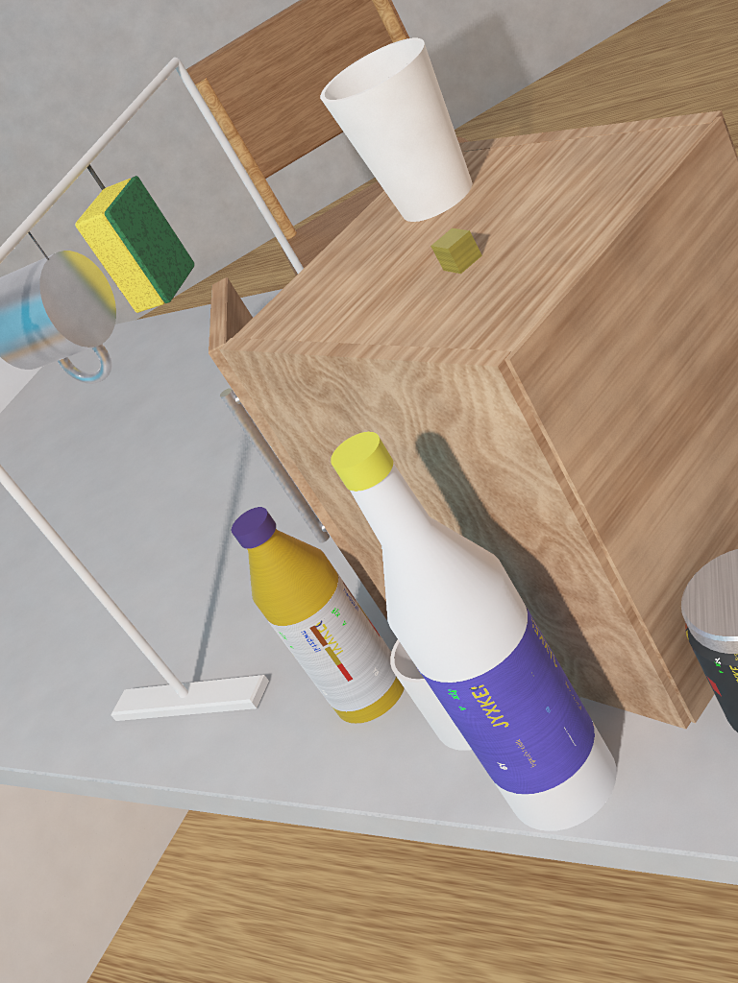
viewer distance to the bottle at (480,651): 0.723 meters
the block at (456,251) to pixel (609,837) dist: 0.378 meters
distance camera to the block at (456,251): 0.765 meters
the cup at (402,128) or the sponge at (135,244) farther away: the sponge
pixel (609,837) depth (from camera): 0.790 meters
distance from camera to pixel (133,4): 3.603 meters
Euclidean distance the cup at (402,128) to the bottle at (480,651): 0.343 meters
